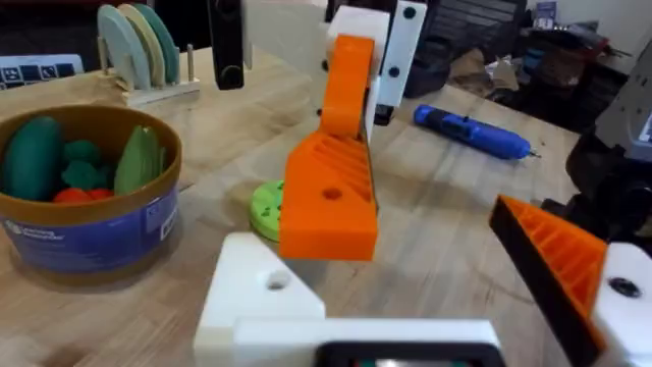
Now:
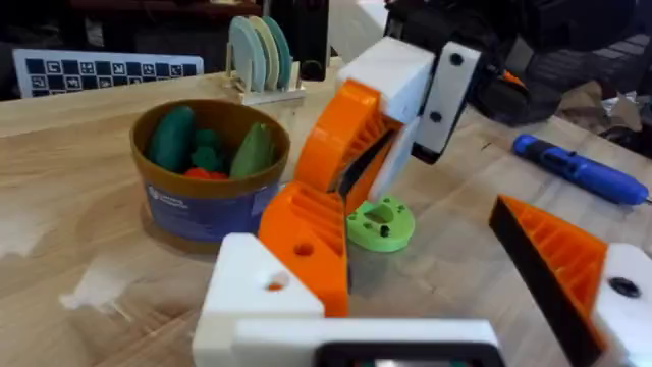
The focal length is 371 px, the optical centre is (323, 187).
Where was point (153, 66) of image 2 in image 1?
[17, 70]
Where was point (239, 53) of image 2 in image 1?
[114, 47]
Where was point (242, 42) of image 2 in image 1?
[115, 34]
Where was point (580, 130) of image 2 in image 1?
[470, 96]
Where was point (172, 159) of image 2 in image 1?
[36, 183]
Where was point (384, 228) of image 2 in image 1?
hidden
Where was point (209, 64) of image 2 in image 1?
[88, 62]
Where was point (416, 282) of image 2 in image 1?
[338, 268]
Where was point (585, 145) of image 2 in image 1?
[475, 109]
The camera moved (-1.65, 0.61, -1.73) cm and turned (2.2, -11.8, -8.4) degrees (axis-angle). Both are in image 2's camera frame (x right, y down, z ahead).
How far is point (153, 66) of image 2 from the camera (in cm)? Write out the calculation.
Match in image 1: (17, 70)
Lens distortion: small
Without the rotation = (17, 70) rotated by (-2.2, 11.8, 8.4) degrees = (146, 67)
Shift in x = 146 - 153 = -7 px, too small to triangulate
Depth ~ 142.5 cm
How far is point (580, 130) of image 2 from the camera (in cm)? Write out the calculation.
Match in image 1: (470, 96)
Lens distortion: small
Without the rotation = (470, 96) rotated by (-2.2, 11.8, 8.4) degrees = (578, 132)
Shift in x = 578 - 580 = -2 px, too small to triangulate
Depth ~ 82.9 cm
